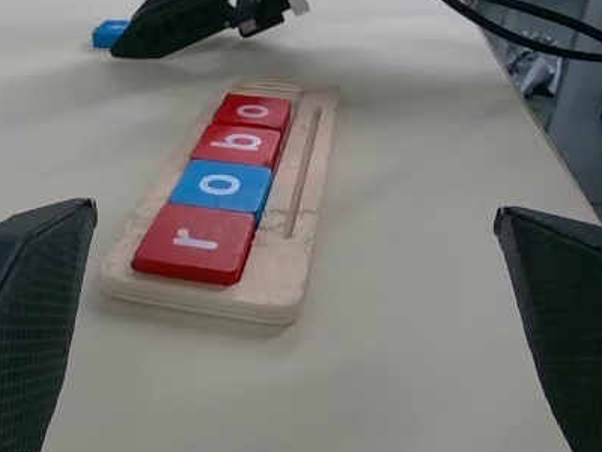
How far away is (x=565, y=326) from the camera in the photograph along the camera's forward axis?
0.084 meters

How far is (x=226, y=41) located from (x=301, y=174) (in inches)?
7.11

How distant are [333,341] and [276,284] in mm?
23

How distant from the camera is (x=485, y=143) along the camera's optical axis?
0.280 m

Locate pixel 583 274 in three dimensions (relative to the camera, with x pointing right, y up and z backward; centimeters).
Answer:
(3.6, -0.6, -7.9)

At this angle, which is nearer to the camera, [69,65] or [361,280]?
[361,280]

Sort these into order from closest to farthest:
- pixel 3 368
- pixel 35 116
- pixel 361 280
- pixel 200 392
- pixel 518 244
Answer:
pixel 3 368 < pixel 518 244 < pixel 200 392 < pixel 361 280 < pixel 35 116

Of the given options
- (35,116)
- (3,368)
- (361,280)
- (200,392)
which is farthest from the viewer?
(35,116)

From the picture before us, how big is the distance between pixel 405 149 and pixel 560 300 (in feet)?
0.627

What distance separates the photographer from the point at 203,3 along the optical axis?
0.323 meters

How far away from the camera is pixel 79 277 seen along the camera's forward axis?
9.2cm

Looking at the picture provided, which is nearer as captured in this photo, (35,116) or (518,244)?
(518,244)

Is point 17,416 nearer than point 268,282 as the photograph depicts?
Yes

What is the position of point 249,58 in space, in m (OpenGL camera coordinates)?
(-0.032, 0.102, -0.353)

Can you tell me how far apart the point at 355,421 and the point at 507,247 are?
6.6 centimetres

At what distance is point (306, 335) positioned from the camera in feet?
0.571

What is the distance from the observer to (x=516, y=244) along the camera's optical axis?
0.099 metres

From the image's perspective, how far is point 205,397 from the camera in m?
0.152

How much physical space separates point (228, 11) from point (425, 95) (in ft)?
0.393

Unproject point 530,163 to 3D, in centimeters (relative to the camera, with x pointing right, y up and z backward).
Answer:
(10.1, 2.8, -26.7)

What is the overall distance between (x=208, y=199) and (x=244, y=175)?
0.022m

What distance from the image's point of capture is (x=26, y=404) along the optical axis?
71 millimetres

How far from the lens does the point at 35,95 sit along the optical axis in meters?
0.293
